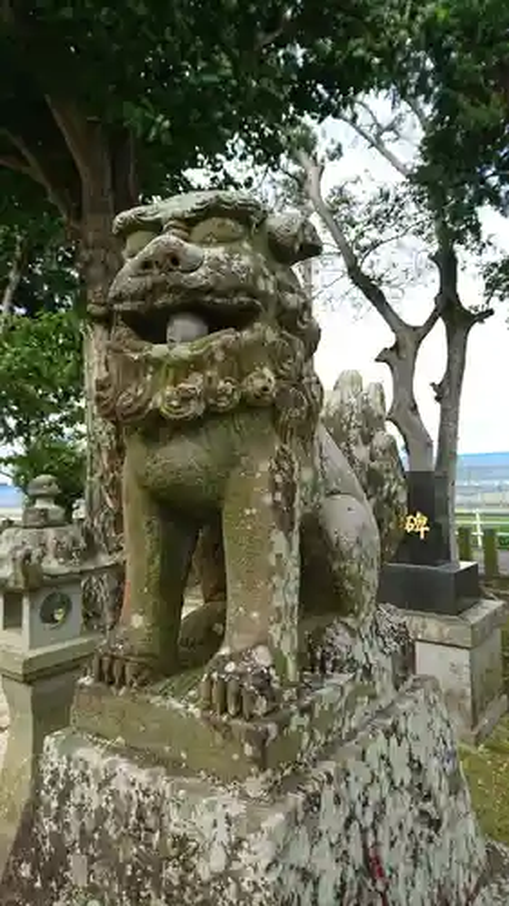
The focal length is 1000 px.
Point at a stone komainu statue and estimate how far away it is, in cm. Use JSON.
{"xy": [232, 457], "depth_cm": 174.1}
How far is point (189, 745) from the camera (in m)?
1.676
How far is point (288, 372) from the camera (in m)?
1.782
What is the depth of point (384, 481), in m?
2.274
